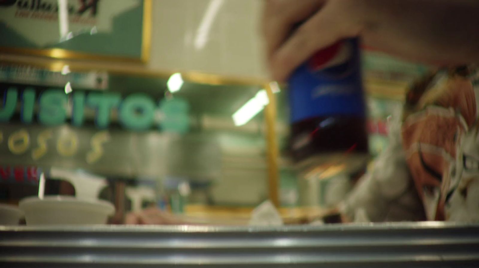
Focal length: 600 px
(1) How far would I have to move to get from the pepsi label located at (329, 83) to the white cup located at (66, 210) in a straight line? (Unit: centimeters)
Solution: 30.0
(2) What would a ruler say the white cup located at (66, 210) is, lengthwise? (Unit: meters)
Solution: 0.096
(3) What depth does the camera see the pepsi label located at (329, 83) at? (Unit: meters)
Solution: 0.601
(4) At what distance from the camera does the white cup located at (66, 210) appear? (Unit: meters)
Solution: 0.620
